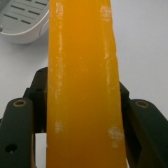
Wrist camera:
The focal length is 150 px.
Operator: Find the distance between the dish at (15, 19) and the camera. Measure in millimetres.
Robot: 178 millimetres
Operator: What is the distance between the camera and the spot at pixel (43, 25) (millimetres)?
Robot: 182 millimetres
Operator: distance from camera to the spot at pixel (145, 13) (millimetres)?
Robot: 259 millimetres
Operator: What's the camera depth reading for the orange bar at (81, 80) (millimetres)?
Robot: 74 millimetres
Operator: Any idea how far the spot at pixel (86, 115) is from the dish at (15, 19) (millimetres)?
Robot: 167 millimetres
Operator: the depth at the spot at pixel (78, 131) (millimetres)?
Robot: 68 millimetres
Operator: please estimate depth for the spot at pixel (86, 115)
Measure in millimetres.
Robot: 70 millimetres
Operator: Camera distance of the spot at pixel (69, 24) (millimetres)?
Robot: 80 millimetres
